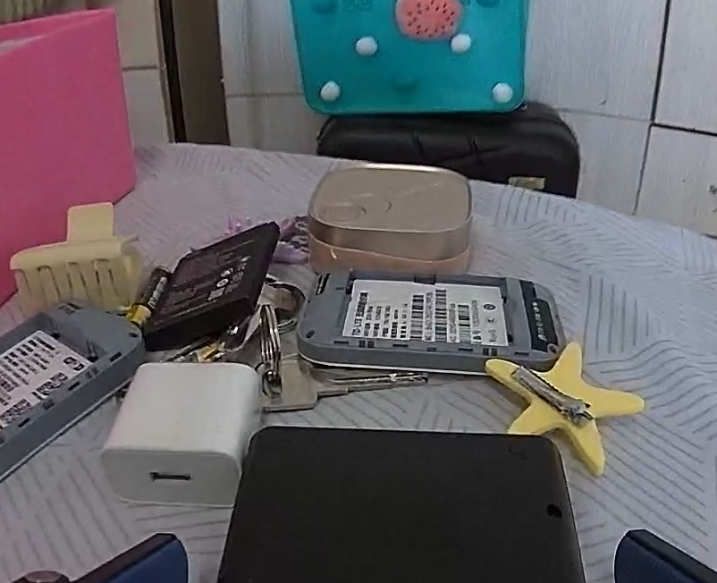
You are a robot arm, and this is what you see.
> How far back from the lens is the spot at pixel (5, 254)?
0.285 meters
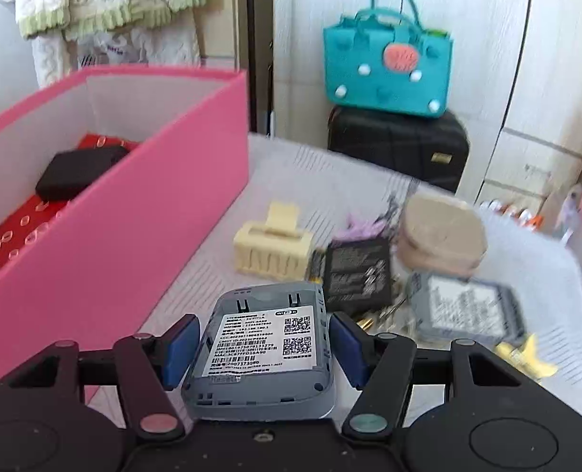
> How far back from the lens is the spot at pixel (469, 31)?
0.741 meters
